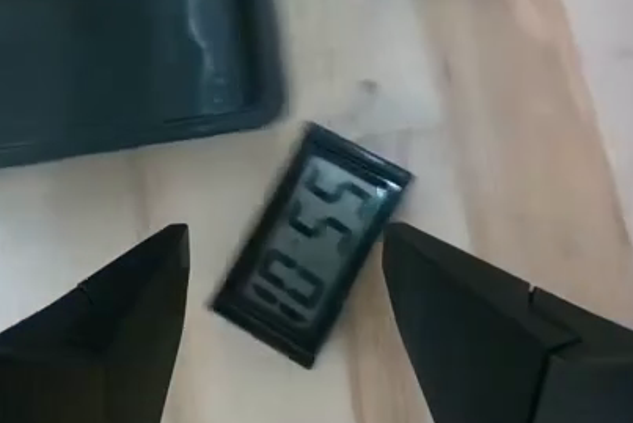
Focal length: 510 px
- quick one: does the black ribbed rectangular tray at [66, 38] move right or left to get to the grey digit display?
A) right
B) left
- A) right
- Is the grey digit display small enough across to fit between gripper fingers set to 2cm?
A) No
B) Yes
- A) No
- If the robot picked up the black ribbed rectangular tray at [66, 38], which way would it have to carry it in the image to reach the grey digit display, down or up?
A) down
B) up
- A) down
